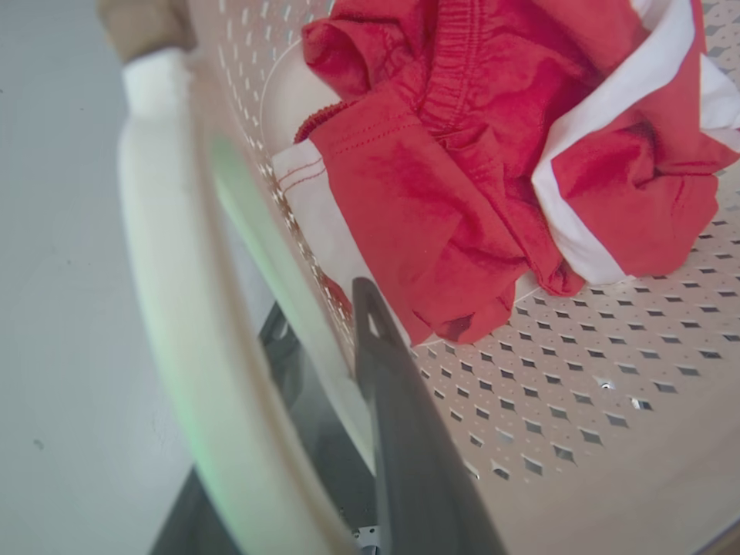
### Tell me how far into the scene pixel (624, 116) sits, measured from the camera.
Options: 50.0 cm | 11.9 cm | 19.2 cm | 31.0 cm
19.2 cm

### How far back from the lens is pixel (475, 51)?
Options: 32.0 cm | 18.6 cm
18.6 cm

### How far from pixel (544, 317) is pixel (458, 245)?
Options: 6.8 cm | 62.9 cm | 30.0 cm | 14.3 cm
6.8 cm

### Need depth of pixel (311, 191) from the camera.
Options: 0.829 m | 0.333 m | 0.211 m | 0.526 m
0.211 m

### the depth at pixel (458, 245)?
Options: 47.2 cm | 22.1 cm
22.1 cm

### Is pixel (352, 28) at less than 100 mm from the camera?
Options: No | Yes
No

